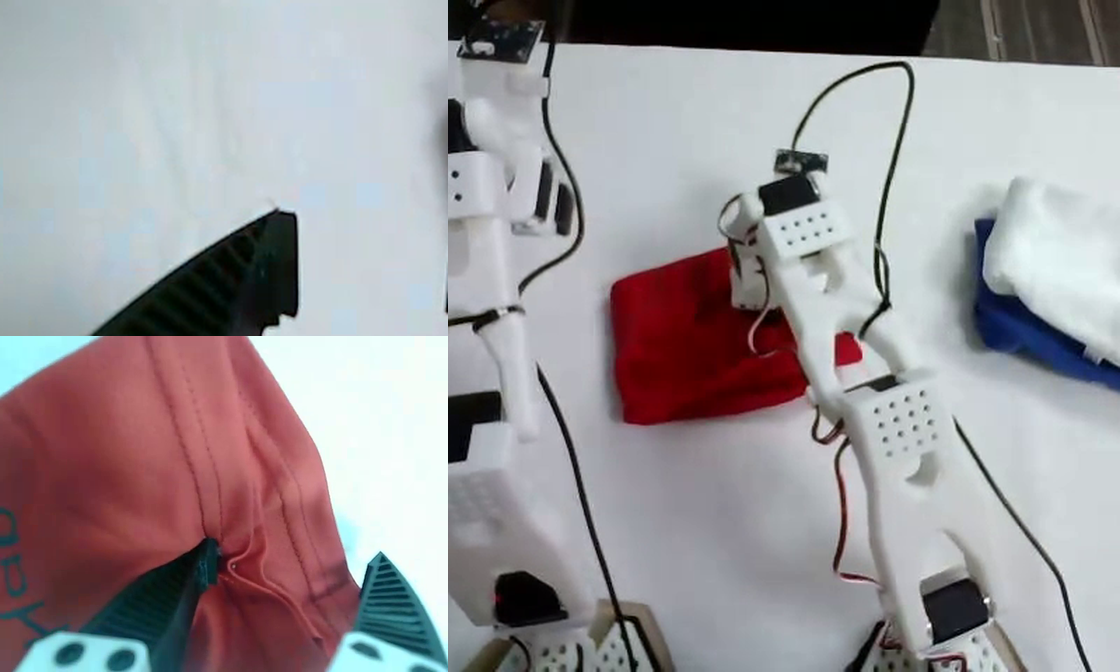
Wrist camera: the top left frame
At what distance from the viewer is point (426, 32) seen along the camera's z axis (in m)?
0.228

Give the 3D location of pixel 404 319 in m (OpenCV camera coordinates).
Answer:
(0.063, 0.053, 0.246)

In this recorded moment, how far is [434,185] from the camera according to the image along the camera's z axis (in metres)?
0.236

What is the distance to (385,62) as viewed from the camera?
0.232 meters

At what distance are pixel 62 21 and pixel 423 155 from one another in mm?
131

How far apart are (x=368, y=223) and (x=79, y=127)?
4.17 inches

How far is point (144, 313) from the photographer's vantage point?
105 mm

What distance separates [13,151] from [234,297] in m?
0.174

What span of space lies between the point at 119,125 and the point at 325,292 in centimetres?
9.3

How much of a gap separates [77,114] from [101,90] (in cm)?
1.2

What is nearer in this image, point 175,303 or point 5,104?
point 175,303

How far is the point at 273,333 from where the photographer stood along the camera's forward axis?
0.845ft

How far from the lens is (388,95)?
0.234m

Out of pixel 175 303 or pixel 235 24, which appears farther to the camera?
pixel 235 24

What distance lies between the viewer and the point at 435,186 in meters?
0.236

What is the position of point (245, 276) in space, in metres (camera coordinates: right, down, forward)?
(0.003, 0.017, 0.114)

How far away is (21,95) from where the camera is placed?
26.1cm

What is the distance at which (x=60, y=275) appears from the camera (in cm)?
27.1

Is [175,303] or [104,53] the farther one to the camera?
[104,53]

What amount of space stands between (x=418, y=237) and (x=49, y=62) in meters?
0.141

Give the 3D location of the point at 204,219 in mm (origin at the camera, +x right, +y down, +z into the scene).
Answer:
(-7, 18, 255)
